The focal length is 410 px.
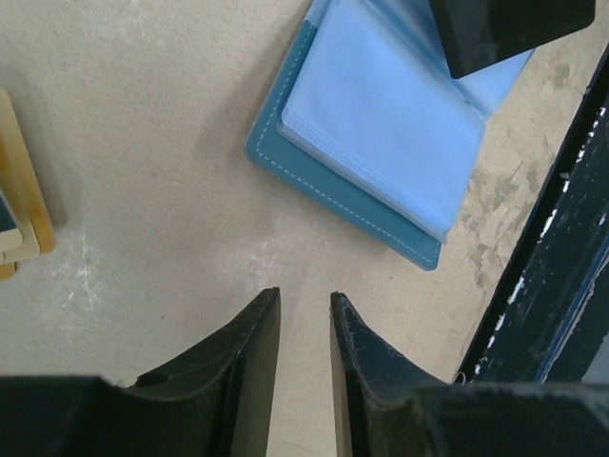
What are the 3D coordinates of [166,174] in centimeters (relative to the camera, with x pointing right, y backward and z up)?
(-5.3, -16.0, 2.1)

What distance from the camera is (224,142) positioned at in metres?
0.163

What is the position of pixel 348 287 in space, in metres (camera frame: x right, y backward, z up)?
(0.023, -0.206, -0.030)

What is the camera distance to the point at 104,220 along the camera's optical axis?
0.514ft

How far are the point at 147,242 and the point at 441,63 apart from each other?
14.2cm

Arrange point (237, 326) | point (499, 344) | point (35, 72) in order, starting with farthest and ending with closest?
point (499, 344) → point (35, 72) → point (237, 326)

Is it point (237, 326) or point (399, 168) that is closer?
point (237, 326)

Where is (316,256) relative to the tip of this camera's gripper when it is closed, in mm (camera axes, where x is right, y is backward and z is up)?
(6, -45, 12)

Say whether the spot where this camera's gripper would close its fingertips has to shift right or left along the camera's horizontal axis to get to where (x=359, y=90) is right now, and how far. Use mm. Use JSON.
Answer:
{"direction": "right", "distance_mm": 21}

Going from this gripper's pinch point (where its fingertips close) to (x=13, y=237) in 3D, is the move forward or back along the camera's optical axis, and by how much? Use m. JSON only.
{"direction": "back", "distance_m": 0.024}

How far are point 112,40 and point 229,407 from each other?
13.0cm

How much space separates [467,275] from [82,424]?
231 mm

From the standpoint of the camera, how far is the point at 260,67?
0.523 ft

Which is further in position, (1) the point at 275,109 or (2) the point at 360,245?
(2) the point at 360,245

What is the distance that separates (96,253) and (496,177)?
19.7 cm

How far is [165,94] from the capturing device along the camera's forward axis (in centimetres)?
15.1

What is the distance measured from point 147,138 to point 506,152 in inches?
7.03

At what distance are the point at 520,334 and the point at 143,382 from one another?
0.257m

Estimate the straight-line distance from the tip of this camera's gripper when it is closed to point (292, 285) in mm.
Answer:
46

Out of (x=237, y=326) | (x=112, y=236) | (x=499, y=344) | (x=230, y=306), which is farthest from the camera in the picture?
(x=499, y=344)

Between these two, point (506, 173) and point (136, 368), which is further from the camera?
point (506, 173)

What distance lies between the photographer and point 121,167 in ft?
0.503

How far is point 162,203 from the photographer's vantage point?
0.162 m

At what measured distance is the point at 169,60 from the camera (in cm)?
14.8

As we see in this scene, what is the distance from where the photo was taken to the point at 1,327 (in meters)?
0.156

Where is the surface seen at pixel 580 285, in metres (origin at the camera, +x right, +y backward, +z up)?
(0.186, -0.264, -0.038)

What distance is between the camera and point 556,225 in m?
0.241
